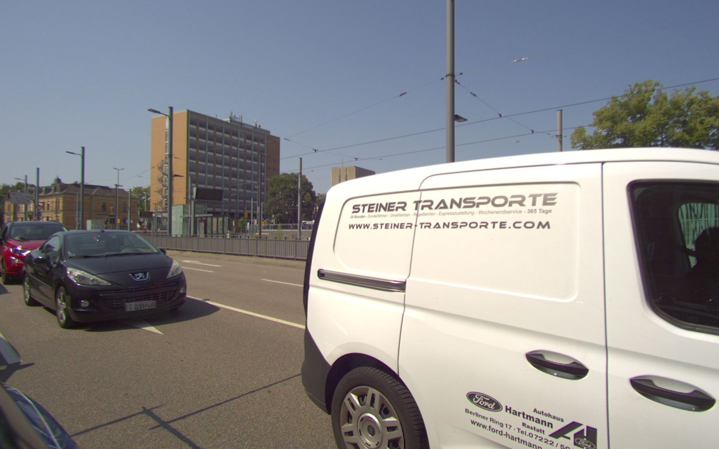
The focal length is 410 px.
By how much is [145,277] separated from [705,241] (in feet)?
21.5

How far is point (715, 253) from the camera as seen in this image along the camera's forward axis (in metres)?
1.35

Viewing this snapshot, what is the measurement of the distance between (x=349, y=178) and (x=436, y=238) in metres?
0.81

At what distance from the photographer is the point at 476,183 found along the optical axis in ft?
6.45

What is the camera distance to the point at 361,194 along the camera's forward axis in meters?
2.55

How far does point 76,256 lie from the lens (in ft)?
23.9

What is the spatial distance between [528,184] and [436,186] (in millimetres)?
493

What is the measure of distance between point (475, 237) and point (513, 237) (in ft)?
0.57

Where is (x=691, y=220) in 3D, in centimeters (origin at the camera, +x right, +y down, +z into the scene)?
(118, -2, 143)

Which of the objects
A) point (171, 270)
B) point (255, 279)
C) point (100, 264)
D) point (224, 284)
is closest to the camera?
point (100, 264)

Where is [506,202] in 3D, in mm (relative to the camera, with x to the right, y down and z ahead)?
(666, -99, 1828)

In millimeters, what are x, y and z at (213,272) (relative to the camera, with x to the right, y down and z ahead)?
(-5069, 1610, 14245)

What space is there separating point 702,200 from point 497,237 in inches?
27.5

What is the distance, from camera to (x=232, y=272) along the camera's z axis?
14.3 meters

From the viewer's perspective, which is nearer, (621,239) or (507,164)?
(621,239)

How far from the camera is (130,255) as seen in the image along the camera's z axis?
655 cm

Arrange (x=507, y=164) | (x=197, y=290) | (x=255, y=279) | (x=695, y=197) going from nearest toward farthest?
(x=695, y=197)
(x=507, y=164)
(x=197, y=290)
(x=255, y=279)

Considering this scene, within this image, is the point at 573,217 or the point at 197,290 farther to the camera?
the point at 197,290

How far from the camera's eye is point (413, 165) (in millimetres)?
2322

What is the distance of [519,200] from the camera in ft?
5.95

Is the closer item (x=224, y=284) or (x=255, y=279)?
(x=224, y=284)

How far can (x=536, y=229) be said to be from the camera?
176 cm

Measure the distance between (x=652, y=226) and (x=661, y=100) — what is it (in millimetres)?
447
